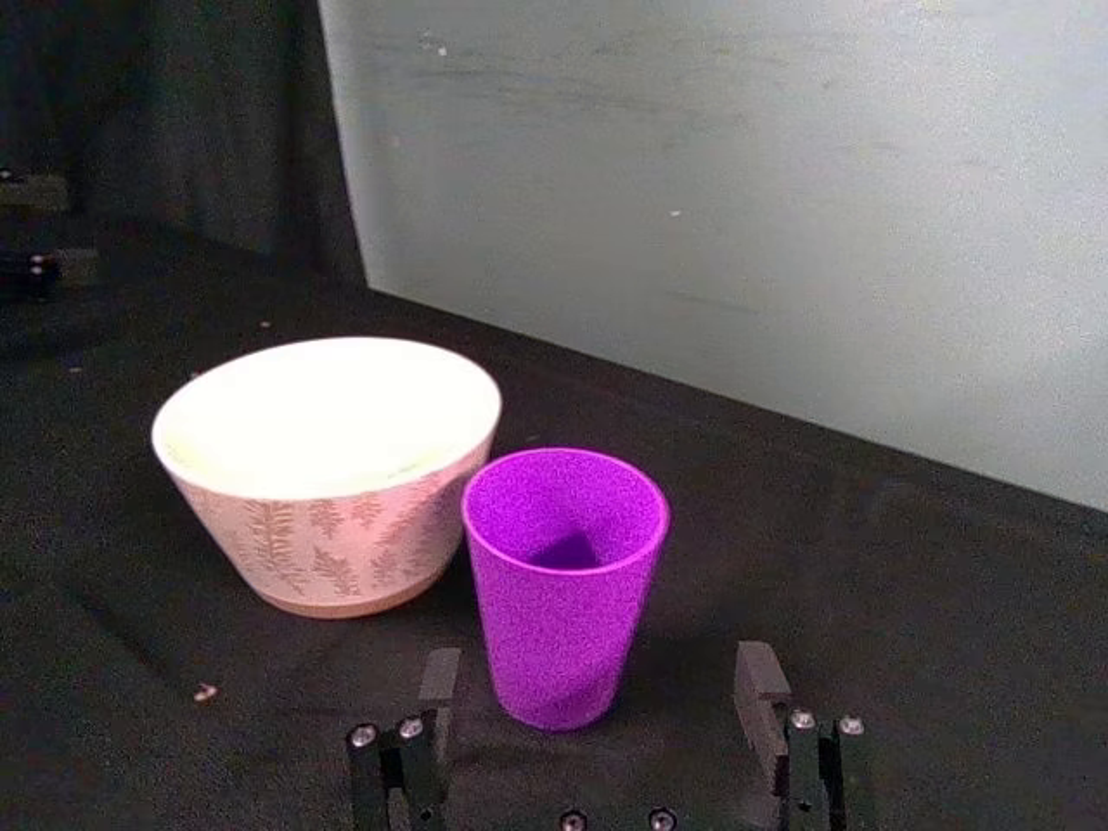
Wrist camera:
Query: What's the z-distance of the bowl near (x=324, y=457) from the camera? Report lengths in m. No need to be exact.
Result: 0.34 m
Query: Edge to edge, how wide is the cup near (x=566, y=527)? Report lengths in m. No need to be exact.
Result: 0.06 m
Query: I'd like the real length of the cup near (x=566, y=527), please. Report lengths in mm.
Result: 97 mm
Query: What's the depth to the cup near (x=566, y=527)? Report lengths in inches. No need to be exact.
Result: 10 in
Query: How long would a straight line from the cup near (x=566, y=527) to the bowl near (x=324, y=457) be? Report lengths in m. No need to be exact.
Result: 0.15 m
